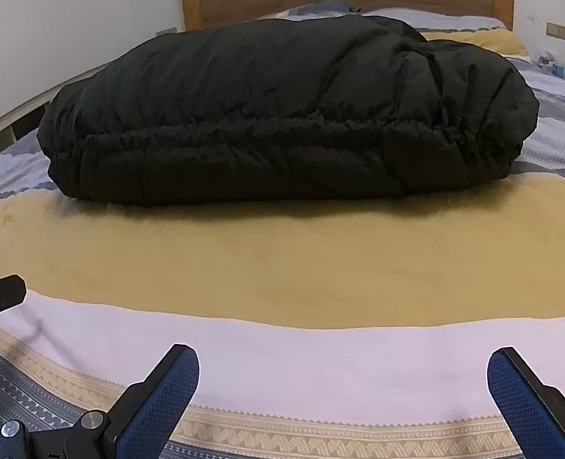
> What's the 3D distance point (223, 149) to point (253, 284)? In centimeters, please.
Around 10.3 centimeters
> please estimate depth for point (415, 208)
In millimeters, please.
Around 239 millimeters
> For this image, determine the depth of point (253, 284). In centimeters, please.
Around 20.6 centimeters
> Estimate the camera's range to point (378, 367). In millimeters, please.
Around 147 millimeters
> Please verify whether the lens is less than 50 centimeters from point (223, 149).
Yes
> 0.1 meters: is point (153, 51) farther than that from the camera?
Yes
